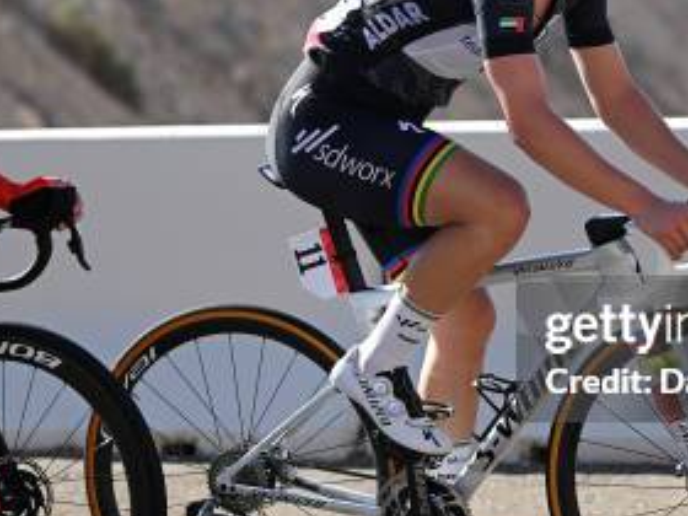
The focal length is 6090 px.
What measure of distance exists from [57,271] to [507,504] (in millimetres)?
2712

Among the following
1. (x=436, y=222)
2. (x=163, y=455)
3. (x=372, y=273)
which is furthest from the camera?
(x=372, y=273)

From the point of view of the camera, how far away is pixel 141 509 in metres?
12.7

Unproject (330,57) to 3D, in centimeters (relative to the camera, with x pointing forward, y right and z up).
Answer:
(1315, -3, 43)

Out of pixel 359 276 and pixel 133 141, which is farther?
pixel 133 141

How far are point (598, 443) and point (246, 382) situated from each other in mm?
855

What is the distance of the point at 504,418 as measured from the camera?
13.3m

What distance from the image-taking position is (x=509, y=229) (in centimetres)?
1277

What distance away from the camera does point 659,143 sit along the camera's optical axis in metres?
13.3

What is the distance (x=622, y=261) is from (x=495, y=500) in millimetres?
4176

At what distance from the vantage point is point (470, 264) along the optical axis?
12828 millimetres

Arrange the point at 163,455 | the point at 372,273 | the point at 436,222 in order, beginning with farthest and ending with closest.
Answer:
the point at 372,273 > the point at 163,455 > the point at 436,222

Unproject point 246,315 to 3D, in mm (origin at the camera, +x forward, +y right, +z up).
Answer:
(13481, -215, -128)

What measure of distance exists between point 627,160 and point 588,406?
5302mm

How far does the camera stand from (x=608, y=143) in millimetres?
17993

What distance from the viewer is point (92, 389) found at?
1274cm

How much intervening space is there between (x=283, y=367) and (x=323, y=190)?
0.47 m

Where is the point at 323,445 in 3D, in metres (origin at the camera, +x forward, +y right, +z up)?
(13.59, -0.05, -0.42)

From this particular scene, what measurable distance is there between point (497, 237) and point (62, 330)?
6459 mm

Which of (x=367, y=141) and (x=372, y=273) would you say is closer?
(x=367, y=141)

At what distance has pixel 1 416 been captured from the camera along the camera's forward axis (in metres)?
13.2

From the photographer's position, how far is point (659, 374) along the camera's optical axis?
13.0m
